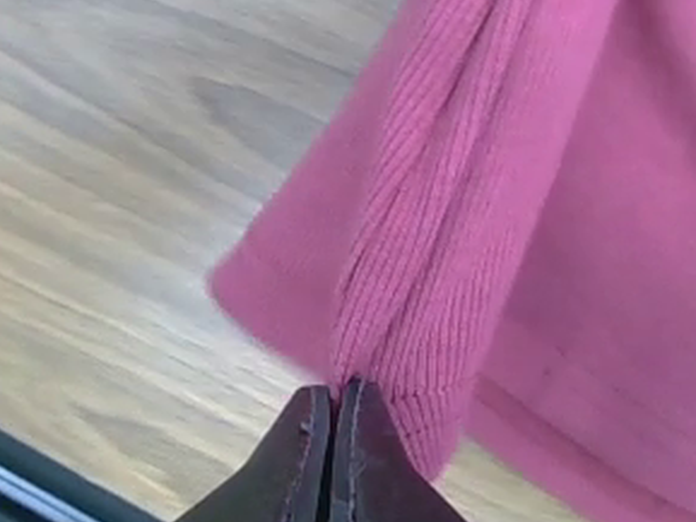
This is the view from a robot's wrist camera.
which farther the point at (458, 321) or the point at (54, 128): The point at (54, 128).
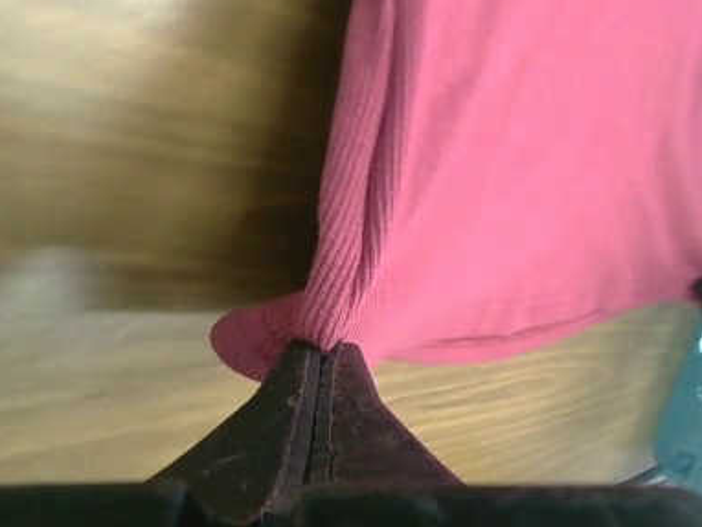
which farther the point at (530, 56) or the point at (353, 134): The point at (530, 56).
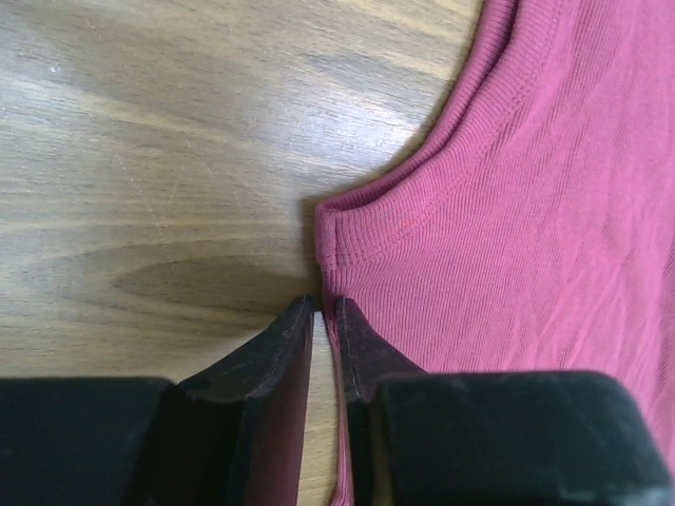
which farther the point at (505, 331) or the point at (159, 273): The point at (505, 331).
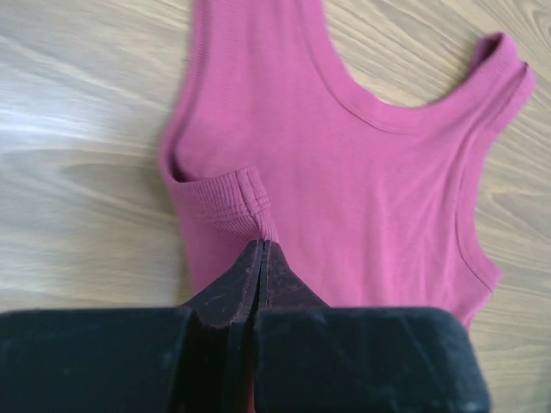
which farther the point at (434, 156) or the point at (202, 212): The point at (434, 156).
